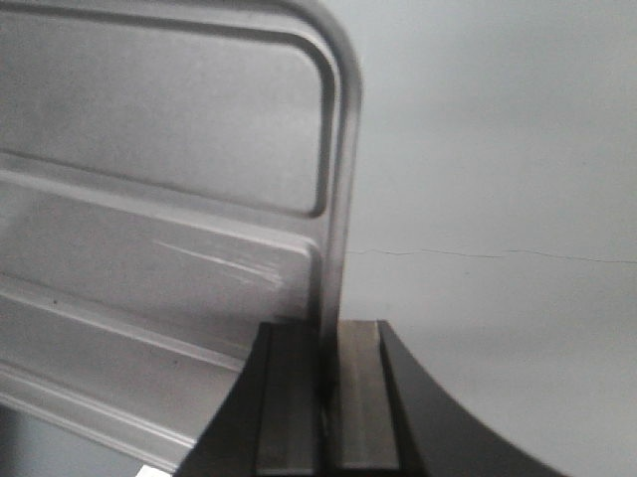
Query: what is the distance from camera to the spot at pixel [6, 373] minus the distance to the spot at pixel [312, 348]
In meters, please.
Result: Roughly 0.067 metres.
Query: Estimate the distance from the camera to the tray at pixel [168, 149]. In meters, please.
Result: Roughly 0.108 metres.
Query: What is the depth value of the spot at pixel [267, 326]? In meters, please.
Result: Roughly 0.108 metres.
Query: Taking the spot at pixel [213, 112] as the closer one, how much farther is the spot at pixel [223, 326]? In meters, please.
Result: Roughly 0.022 metres.
